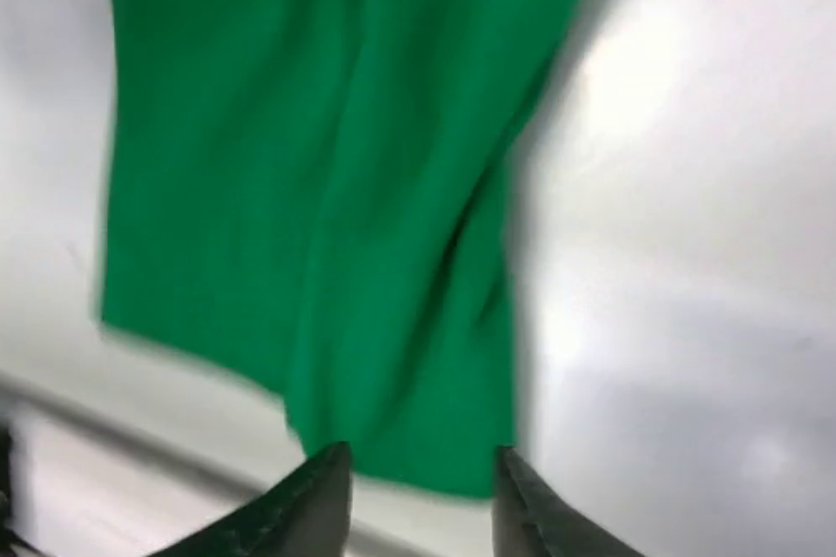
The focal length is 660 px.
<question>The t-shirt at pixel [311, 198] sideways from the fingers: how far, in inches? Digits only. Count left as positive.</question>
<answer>+1.8</answer>
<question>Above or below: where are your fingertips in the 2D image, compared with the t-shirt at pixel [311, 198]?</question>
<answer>below</answer>
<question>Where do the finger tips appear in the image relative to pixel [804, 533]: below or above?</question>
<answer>above</answer>
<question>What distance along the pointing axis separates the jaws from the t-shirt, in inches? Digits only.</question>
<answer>5.2</answer>
